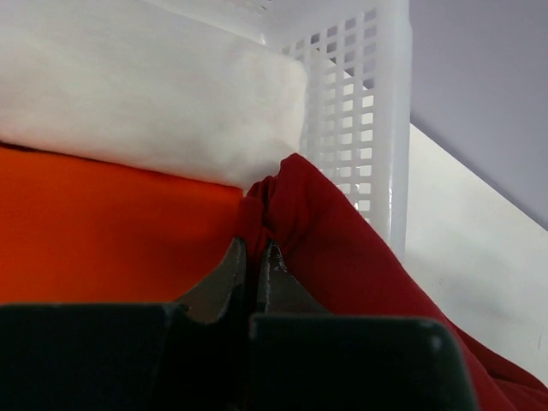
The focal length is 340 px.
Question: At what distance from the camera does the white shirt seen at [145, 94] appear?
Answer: 15.8 cm

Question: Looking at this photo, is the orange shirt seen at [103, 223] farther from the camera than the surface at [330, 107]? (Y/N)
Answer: N

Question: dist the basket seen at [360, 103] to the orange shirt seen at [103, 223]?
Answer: 15.6 cm

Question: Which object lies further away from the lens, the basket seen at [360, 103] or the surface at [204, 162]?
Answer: the basket seen at [360, 103]

